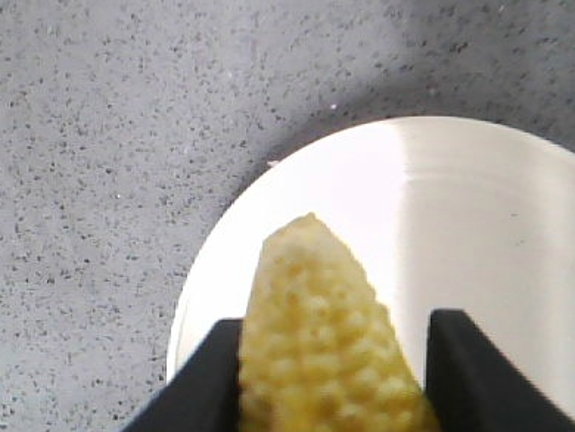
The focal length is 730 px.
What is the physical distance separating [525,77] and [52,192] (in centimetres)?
20.5

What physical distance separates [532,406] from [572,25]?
204 millimetres

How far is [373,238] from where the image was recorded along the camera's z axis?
0.27 meters

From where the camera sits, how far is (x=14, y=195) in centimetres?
33.6

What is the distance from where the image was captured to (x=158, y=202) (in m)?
0.31

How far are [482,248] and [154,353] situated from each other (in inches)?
5.63

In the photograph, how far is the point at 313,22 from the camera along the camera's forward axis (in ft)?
0.94

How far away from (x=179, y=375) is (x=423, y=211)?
0.17m

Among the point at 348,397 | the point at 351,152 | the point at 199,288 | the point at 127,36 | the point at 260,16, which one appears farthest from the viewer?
the point at 127,36

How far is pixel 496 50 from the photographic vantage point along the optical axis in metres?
0.26

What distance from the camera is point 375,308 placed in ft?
0.33

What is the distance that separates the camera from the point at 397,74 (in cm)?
27.4

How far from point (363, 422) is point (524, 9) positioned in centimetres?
21.4

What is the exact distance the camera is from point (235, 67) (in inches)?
11.73

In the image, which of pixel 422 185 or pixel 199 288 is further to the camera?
pixel 199 288

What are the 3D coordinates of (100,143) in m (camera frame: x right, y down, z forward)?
(-0.080, -0.032, 0.320)

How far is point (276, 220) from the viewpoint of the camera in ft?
0.87

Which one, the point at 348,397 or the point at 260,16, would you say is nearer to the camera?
the point at 348,397

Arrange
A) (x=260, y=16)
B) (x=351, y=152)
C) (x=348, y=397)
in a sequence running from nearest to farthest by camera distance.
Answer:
(x=348, y=397)
(x=351, y=152)
(x=260, y=16)

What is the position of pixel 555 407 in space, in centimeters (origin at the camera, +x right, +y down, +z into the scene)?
(3.1, 2.3, 8.5)

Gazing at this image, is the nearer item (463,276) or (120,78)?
(463,276)

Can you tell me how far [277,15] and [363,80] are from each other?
0.05 metres

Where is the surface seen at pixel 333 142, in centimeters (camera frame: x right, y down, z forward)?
(1.6, -2.6, 25.6)
